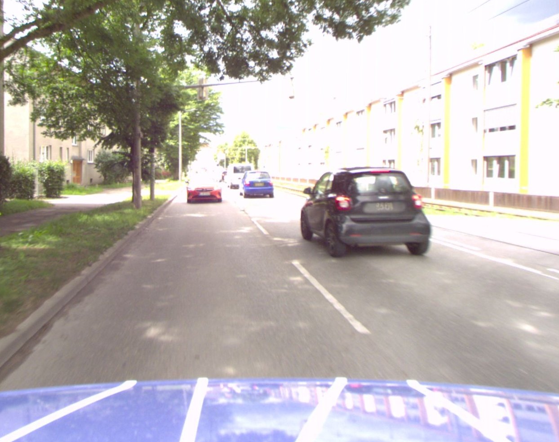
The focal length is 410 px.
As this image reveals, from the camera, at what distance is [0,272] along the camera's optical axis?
5186 millimetres

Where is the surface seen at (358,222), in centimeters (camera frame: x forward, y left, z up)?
(673, -114, 0)

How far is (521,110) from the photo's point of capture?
23155 millimetres

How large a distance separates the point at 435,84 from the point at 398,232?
2722 centimetres

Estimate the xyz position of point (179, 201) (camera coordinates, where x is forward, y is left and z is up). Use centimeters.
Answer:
(2116, 542, 104)

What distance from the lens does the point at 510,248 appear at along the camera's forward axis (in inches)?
361

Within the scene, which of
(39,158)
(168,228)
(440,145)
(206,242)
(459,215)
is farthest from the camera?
(440,145)

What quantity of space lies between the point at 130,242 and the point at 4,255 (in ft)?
9.36

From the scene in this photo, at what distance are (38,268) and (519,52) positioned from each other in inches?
988

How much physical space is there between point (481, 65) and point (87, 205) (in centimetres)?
2428

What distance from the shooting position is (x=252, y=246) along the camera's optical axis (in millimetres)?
9028

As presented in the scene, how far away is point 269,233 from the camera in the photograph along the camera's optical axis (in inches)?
418

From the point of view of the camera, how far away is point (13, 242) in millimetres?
7667

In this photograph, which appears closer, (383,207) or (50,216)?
(383,207)

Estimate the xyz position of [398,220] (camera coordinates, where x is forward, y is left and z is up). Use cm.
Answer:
(673, -172, 5)

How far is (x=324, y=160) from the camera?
5722cm

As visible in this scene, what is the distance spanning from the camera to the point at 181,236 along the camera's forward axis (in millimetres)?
10354

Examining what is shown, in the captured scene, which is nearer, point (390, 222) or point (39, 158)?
point (390, 222)

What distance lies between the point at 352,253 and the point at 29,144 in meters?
23.8

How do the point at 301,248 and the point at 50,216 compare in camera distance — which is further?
the point at 50,216

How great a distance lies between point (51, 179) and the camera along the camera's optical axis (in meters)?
20.4

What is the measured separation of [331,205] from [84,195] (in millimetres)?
21264

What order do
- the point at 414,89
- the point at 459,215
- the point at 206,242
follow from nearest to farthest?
the point at 206,242
the point at 459,215
the point at 414,89
